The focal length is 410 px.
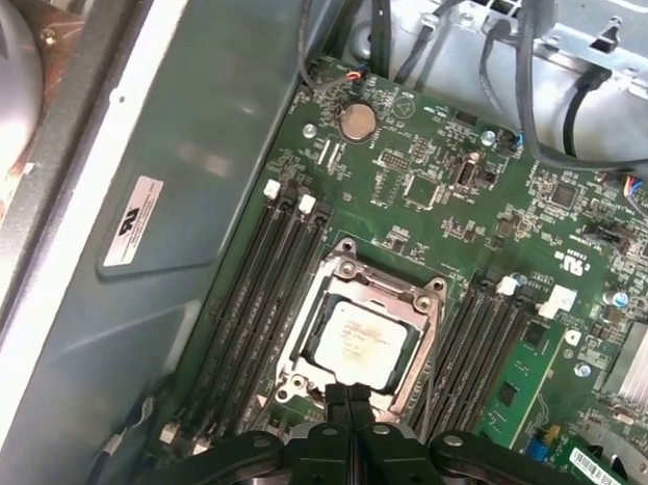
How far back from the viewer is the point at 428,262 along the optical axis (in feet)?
0.768

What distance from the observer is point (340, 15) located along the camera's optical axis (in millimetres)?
248

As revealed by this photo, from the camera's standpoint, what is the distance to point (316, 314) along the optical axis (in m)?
0.231

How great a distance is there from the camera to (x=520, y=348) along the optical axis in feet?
0.718

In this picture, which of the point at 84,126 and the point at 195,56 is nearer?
the point at 84,126

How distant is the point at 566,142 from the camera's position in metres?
0.235

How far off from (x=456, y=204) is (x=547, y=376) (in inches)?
4.34

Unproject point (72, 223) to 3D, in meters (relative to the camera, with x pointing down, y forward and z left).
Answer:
(-0.004, 0.090, 0.056)

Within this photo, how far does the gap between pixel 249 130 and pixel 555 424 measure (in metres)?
0.231

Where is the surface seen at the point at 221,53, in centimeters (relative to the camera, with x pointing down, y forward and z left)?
(-6.3, 13.7, 3.4)

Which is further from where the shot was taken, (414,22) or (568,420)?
(414,22)

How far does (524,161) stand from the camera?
0.231 meters

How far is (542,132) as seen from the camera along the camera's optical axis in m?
0.243

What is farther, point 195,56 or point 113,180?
point 195,56

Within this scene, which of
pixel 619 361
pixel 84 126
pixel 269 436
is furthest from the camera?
pixel 619 361

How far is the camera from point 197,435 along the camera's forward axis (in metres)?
0.229

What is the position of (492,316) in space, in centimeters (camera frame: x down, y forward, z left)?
(4.1, 23.1, -9.5)

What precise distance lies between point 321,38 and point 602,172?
177 mm

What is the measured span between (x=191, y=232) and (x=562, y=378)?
215 millimetres

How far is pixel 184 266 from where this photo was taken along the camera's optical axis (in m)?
0.191

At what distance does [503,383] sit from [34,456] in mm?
209

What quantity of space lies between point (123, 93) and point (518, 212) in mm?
210

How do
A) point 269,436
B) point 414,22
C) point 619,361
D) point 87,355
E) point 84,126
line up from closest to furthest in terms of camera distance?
point 84,126 → point 269,436 → point 87,355 → point 619,361 → point 414,22
